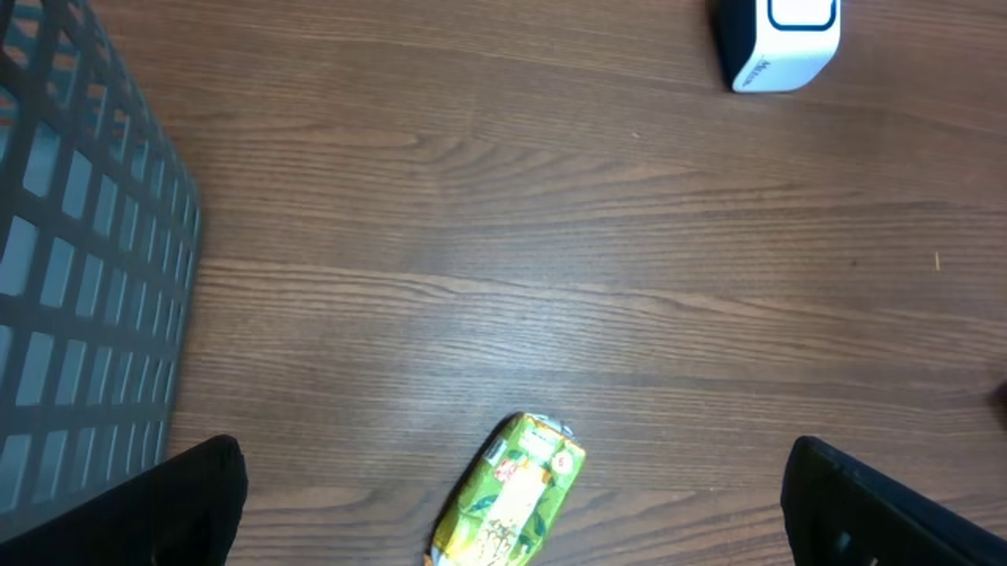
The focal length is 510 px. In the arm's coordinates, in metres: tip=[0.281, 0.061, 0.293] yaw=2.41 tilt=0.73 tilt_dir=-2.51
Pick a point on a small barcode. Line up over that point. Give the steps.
Small barcode: at (494, 453)
Going straight down, the gripper lands at: (428, 427)
Gap right in the picture ≈ 0.046 m
Gap up in the picture ≈ -0.017 m
Picture right, in the arm's axes = (cos(yaw), sin(yaw)) = (cos(2.41), sin(2.41)) = (-0.744, 0.668)
Picture up, in the arm's axes = (-sin(yaw), cos(yaw)) = (-0.668, -0.744)
Move = gap right * picture right + gap up * picture up = 0.046 * (-0.744, 0.668) + (-0.017) * (-0.668, -0.744) = (-0.023, 0.043) m
Goal = tip + move = (0.281, 0.061) + (-0.023, 0.043) = (0.258, 0.104) m
Length of the move = sqrt((-0.023)^2 + 0.043^2) = 0.049 m
Lined up already (within 0.02 m)? 0.049 >= 0.02, so no
